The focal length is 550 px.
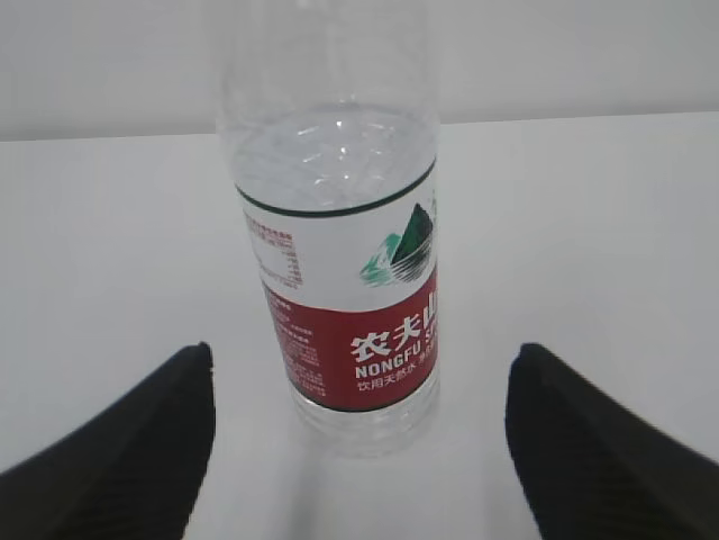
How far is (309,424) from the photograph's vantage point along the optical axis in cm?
22.3

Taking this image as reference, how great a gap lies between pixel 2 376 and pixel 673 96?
1.552 feet

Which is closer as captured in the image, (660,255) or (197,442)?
(197,442)

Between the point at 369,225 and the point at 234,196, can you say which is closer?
the point at 369,225

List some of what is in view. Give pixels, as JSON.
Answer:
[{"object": "Nongfu Spring water bottle", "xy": [336, 225]}]

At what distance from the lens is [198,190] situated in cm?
39.2

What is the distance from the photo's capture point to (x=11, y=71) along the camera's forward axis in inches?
17.53

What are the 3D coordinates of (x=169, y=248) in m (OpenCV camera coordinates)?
(-0.120, -0.001, 0.345)

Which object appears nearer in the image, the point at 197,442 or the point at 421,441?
the point at 197,442

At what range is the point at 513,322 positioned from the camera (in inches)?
10.72

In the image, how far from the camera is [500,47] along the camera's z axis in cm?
40.6

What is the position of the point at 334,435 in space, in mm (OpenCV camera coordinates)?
(-11, 73, 216)

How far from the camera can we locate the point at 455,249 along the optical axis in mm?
319

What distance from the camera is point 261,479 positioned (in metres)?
0.22

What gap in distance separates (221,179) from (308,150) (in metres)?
0.28

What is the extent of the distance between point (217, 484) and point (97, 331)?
0.12 metres

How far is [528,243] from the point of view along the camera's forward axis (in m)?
0.32

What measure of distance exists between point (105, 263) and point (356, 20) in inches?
9.43
